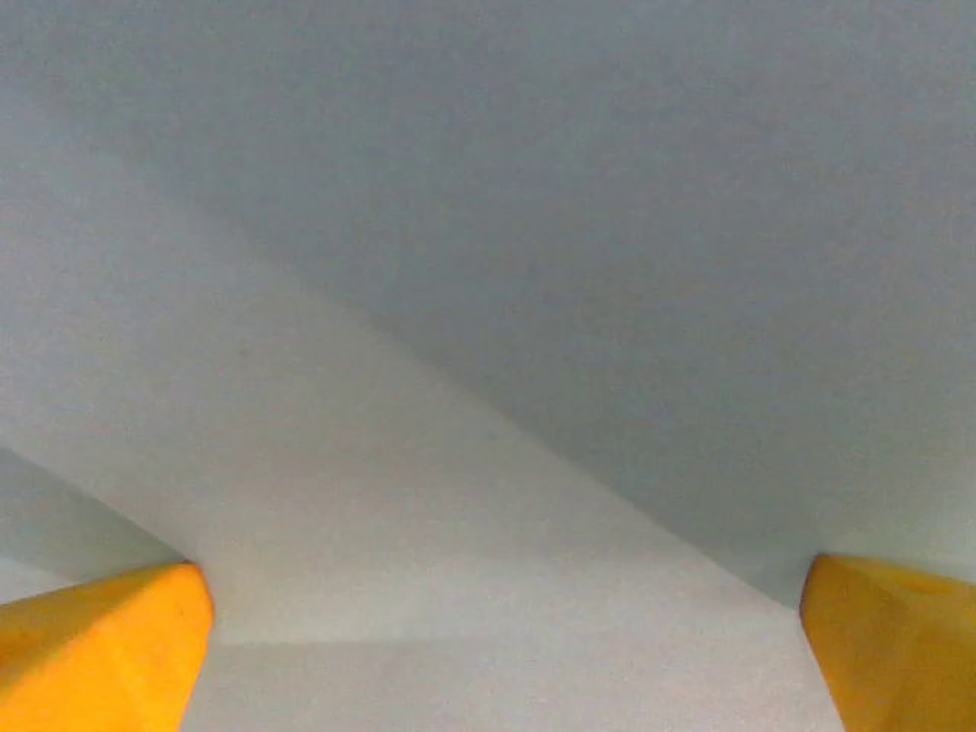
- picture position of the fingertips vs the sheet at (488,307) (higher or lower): lower
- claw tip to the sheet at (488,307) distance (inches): 1.9
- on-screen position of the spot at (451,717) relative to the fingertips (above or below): below
